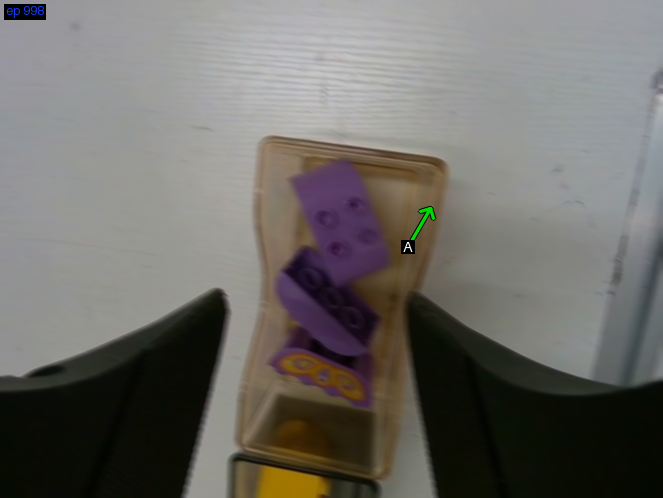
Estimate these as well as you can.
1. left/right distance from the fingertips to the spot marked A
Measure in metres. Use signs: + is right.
0.061
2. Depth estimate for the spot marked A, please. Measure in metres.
0.227
